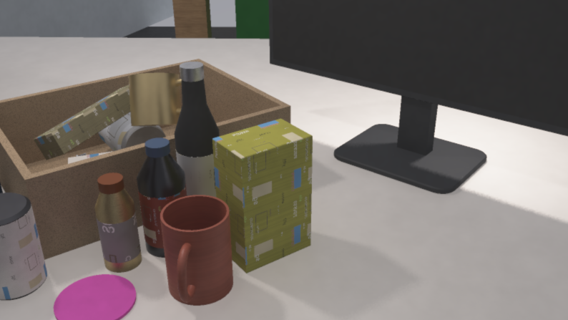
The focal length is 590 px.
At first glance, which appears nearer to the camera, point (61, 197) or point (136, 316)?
point (136, 316)

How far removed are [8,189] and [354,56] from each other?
0.592 meters

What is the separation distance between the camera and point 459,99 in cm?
92.0

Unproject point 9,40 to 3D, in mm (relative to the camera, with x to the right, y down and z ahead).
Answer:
(-796, -347, 1702)

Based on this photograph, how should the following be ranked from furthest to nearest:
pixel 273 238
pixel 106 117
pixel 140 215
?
pixel 106 117
pixel 140 215
pixel 273 238

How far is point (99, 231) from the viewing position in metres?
0.727

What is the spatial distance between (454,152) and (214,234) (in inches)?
20.70

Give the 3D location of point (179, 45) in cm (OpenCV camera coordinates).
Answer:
(-29.1, -31.8, 163.9)

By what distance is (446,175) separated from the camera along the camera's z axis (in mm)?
945

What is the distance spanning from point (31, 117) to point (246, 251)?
0.488 m

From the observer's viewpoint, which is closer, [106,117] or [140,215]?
[140,215]

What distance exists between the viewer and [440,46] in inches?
35.75

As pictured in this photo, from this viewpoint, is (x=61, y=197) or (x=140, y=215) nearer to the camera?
(x=61, y=197)

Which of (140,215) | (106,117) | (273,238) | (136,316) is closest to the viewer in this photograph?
(136,316)

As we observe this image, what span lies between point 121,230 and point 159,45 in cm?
101.8

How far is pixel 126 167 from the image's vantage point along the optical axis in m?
0.790

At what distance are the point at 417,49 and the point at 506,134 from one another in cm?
29.3

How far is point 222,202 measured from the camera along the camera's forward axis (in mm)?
696

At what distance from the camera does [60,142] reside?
2.771ft

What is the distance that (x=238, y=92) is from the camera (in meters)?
1.022

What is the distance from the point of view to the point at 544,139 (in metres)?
1.085

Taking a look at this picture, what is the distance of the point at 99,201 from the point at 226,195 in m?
0.152

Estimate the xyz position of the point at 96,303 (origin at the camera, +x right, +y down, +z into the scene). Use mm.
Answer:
(-218, 168, 687)
